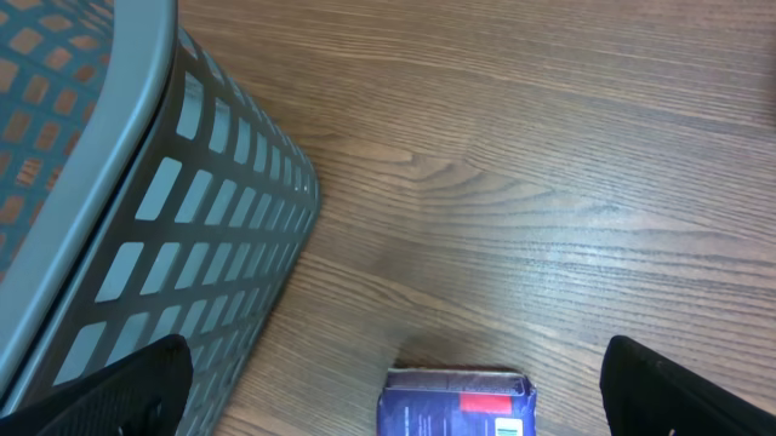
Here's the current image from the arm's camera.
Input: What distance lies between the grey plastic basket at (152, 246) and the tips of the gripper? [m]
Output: My estimate: 0.127 meters.
